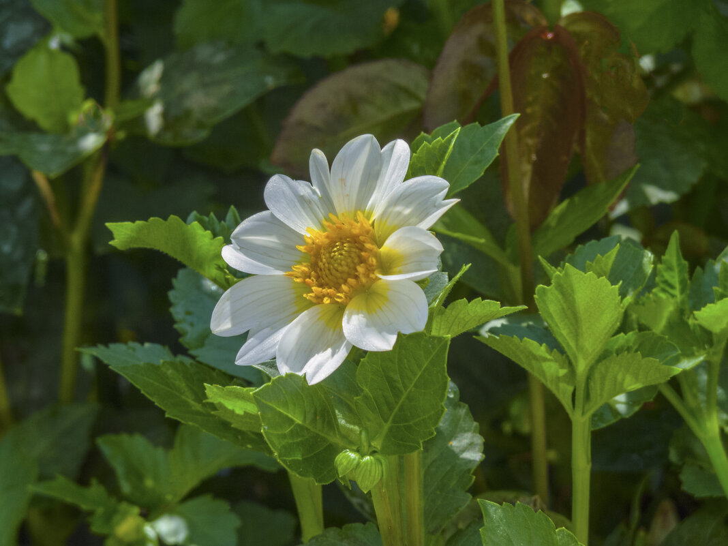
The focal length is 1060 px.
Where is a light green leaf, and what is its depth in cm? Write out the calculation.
Position in the image: (174, 387)
Endpoints: (84, 348), (268, 451)
Size in the image = √((268 − 84)² + (451 − 348)²) = 211 px
Actual size ≈ 6.4 cm
Distance = focal length × actual size ÷ size in the image = 1060 × 6.4 ÷ 211 = 32.2 cm
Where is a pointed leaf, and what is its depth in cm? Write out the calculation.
Position in the image: (404, 393)
Endpoints: (385, 454), (423, 333)
Size in the image = √((423 − 385)² + (454 − 333)²) = 127 px
Actual size ≈ 3.5 cm
Distance = focal length × actual size ÷ size in the image = 1060 × 3.5 ÷ 127 = 29.2 cm
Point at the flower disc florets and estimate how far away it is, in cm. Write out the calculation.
Position in the image: (338, 260)
Endpoints: (309, 300), (365, 217)
Size in the image = √((365 − 309)² + (300 − 217)²) = 100 px
Actual size ≈ 2.9 cm
Distance = focal length × actual size ÷ size in the image = 1060 × 2.9 ÷ 100 = 30.7 cm
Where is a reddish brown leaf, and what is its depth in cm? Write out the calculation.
Position in the image: (545, 116)
Endpoints: (535, 228), (547, 27)
Size in the image = √((547 − 535)² + (228 − 27)²) = 201 px
Actual size ≈ 7.4 cm
Distance = focal length × actual size ÷ size in the image = 1060 × 7.4 ÷ 201 = 39.0 cm
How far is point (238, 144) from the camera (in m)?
0.546
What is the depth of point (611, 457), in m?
0.435
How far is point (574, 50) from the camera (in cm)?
38.5
